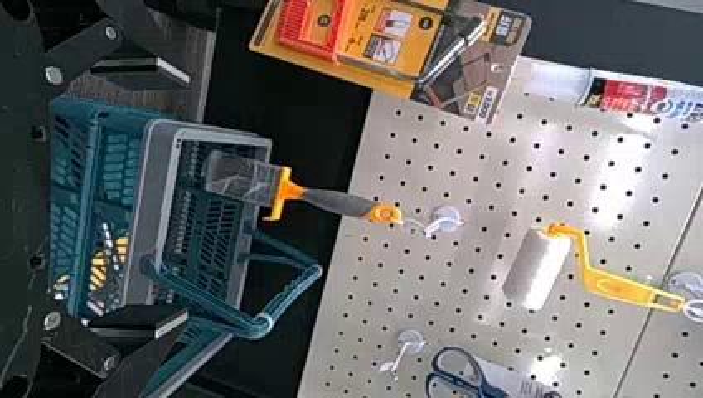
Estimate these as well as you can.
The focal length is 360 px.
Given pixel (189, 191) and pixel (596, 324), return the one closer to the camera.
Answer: The closer one is pixel (596, 324).
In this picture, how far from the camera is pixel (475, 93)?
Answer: Looks like 355 millimetres.
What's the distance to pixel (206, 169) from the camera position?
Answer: Around 425 millimetres.
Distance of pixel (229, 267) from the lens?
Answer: 515 millimetres.
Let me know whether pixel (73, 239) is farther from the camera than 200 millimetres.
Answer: Yes.
